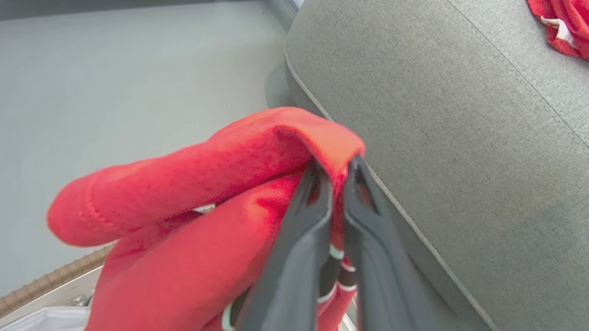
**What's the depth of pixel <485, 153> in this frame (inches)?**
I'd say 12.9 inches.

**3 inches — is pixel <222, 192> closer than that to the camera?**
no

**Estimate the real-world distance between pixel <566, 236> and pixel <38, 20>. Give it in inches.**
Roughly 28.5 inches in a straight line.

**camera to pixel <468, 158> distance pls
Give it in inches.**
Roughly 13.5 inches from the viewpoint.

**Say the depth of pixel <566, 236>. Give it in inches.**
Depth: 12.0 inches.

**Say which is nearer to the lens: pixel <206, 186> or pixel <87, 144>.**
Going with pixel <206, 186>.

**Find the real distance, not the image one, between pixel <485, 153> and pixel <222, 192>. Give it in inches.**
It comes to 12.2 inches.

